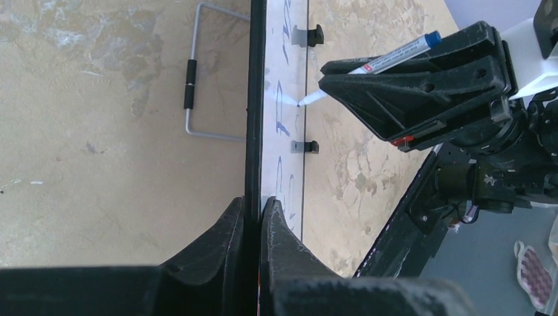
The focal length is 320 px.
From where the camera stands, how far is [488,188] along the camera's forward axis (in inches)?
18.11

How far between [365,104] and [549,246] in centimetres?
81.6

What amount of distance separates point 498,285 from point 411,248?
28.5cm

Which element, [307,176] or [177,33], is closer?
[177,33]

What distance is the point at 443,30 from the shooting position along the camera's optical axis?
0.606 meters

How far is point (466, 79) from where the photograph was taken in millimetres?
215

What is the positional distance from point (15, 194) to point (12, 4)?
16.9 cm

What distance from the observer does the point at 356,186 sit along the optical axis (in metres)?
0.481

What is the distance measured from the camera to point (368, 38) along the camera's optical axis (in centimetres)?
50.2

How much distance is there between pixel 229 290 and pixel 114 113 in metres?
0.296

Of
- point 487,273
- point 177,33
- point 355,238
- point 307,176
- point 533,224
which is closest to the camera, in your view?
point 177,33

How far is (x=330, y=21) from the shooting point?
463mm

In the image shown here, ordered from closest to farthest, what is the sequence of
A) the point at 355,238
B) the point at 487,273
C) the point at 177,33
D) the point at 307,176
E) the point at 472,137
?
the point at 472,137
the point at 177,33
the point at 307,176
the point at 355,238
the point at 487,273

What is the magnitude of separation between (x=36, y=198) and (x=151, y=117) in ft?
0.418

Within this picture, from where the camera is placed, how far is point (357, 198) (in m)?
0.482

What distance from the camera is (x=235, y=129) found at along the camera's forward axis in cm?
38.2

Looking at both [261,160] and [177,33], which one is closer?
[261,160]

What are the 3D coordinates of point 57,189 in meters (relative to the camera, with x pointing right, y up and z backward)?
(-0.206, -0.029, -0.290)

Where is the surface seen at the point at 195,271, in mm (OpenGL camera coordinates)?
(-18, -25, -70)

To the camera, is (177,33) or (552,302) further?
(552,302)

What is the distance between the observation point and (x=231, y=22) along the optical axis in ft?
1.256

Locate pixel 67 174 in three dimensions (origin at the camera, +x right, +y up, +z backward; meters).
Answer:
(-0.199, -0.015, -0.294)
